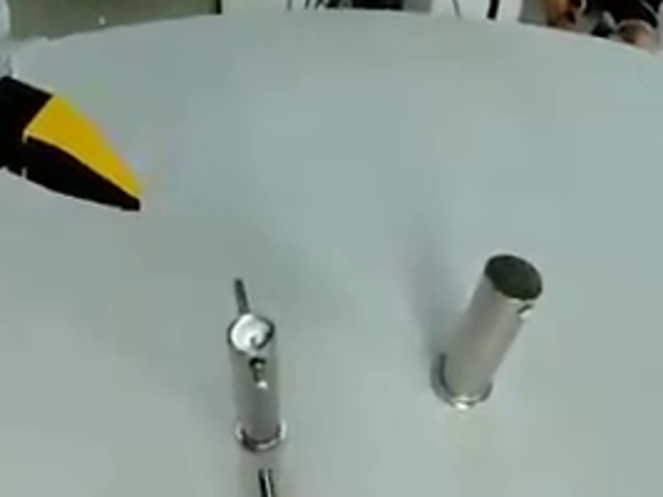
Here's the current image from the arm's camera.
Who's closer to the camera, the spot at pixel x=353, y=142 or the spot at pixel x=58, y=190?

spot at pixel x=58, y=190

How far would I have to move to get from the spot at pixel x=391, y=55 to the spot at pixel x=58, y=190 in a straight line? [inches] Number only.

12.8

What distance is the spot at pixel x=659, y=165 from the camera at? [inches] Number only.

13.8

